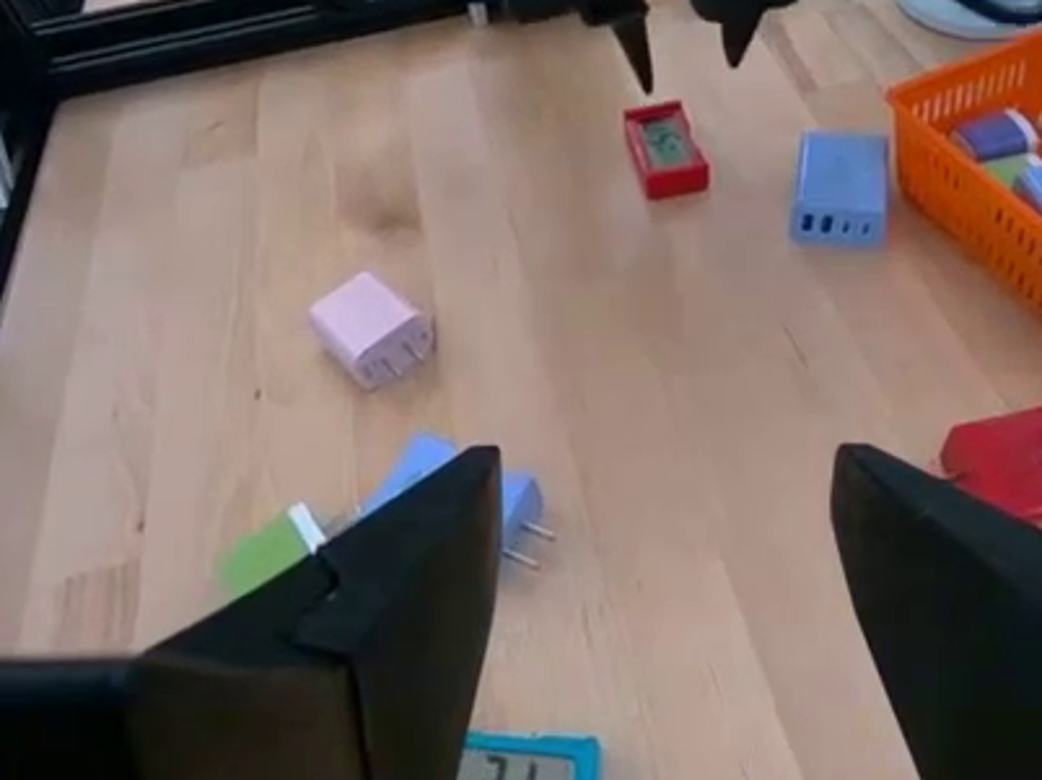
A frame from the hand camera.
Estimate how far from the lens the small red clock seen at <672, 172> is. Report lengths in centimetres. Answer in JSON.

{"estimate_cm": 45.5}

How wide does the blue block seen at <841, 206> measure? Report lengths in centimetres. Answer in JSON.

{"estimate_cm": 4.5}

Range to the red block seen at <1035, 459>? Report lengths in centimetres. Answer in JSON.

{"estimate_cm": 31.9}

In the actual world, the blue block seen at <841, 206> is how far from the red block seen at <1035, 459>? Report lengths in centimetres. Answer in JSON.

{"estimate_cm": 15.2}

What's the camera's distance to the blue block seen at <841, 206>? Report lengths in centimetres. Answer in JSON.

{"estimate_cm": 41.2}

